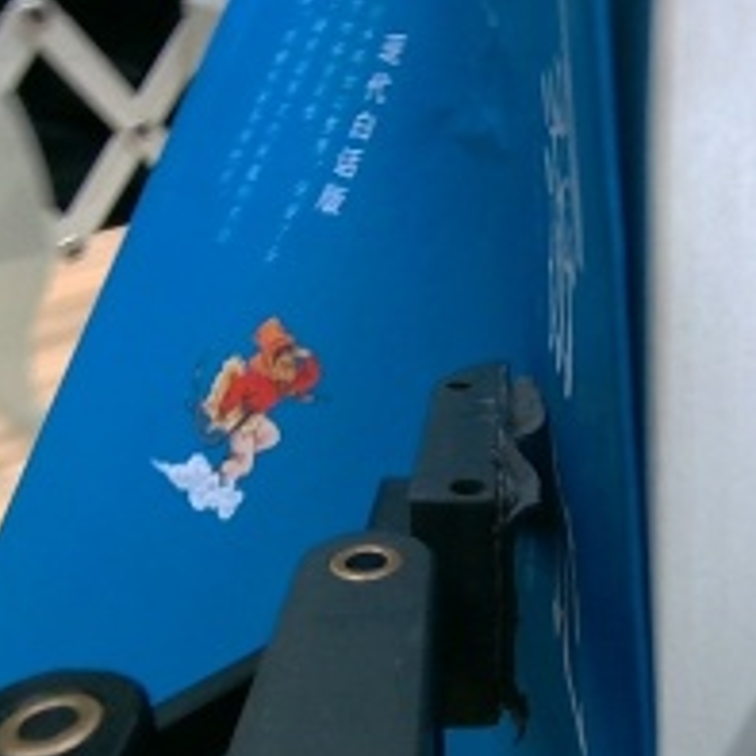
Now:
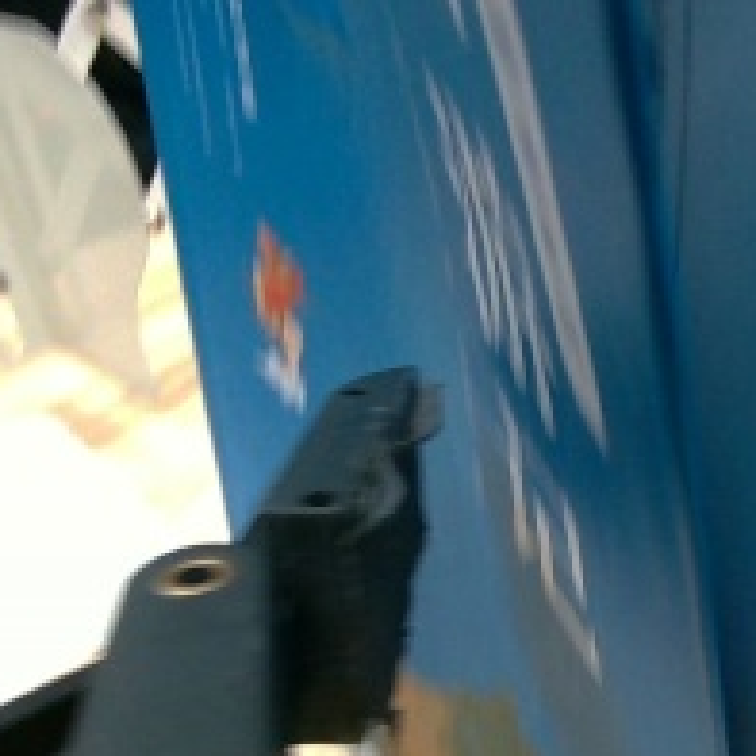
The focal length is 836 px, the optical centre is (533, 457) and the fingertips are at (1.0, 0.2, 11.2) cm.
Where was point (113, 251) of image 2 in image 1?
[14, 274]
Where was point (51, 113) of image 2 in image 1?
out of view
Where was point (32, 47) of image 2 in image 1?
out of view
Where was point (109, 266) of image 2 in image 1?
[7, 290]
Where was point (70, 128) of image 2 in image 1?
out of view
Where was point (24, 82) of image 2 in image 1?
out of view
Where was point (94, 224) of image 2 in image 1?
out of view
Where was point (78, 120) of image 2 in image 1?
out of view
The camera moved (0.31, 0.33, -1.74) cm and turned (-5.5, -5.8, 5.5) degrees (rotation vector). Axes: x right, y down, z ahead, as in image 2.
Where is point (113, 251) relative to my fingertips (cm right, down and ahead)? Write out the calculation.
Match in image 1: (14, 274)
Lens distortion: small, but the shift is too small to rely on once the turn is undone
Depth by eye ≈ 28.9 cm
Right of the camera ≈ -14.7 cm
Down from the camera ≈ -7.2 cm
Offset = (right, down, depth) - fingertips = (-14.7, -7.2, 28.9) - (1.0, 0.2, 11.2) = (-15.7, -7.4, 17.7) cm
Between the fingers? no
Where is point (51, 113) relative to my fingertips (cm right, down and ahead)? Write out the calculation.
Match in image 1: out of view, so can't triangulate
Depth by eye ≈ 26.9 cm
Right of the camera ≈ -15.7 cm
Down from the camera ≈ -11.2 cm
Offset = (right, down, depth) - fingertips = (-15.7, -11.2, 26.9) - (1.0, 0.2, 11.2) = (-16.7, -11.4, 15.7) cm
Between the fingers? no
